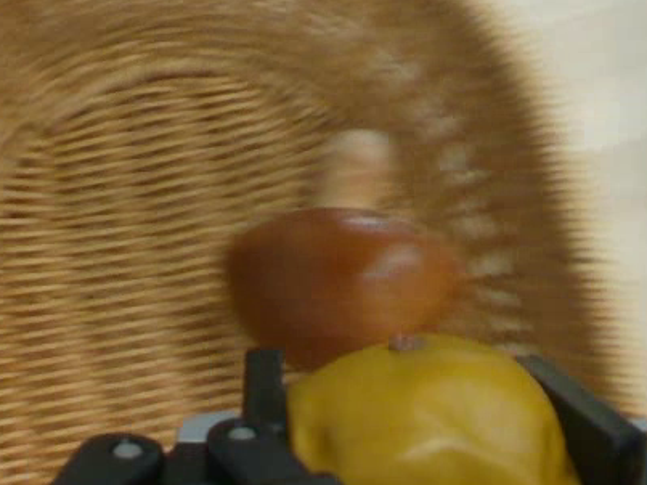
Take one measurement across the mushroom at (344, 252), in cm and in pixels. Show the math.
Actual size: about 6.2 cm
Opposite edges: (237, 315), (403, 219)
Size in pixels = sqrt((403 - 237)^2 + (315 - 219)^2) = 192 px
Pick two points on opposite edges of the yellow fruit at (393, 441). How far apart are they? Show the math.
Actual size: about 4.2 cm
Opposite edges: (292, 441), (564, 441)
Size in pixels = 564 - 292 = 272 px
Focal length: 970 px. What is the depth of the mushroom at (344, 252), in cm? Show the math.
Distance from the camera = focal length * actual size / size in pixels = 970 * 6.2 / 192 = 31.3 cm
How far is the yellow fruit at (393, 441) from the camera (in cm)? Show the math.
Distance from the camera = focal length * actual size / size in pixels = 970 * 4.2 / 272 = 15.0 cm
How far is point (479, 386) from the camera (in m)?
0.154
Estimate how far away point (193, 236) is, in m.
0.352
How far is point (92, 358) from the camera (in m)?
0.355
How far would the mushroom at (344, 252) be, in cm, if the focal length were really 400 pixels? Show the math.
Distance from the camera = focal length * actual size / size in pixels = 400 * 6.2 / 192 = 12.9 cm
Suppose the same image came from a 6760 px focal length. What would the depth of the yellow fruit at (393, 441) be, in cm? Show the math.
Distance from the camera = focal length * actual size / size in pixels = 6760 * 4.2 / 272 = 104.4 cm
